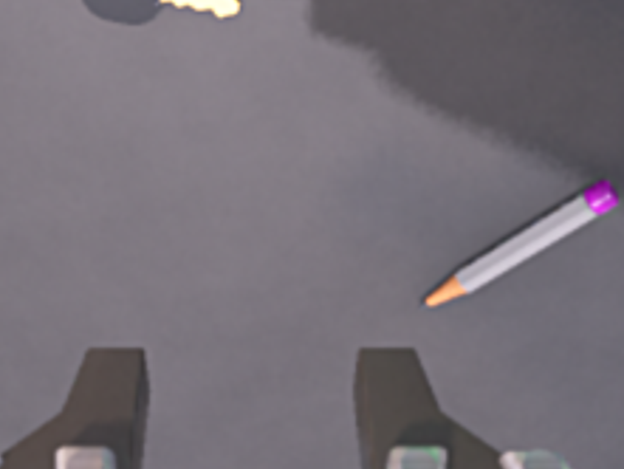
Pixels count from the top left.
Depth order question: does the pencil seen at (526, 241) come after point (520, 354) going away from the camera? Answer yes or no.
no
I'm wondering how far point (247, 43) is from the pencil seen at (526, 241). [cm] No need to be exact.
13 centimetres
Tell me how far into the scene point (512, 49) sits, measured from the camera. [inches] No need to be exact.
11 inches
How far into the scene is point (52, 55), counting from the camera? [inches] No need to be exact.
11 inches
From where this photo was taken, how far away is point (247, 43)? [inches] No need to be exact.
11 inches
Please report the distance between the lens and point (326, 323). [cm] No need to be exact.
36 centimetres
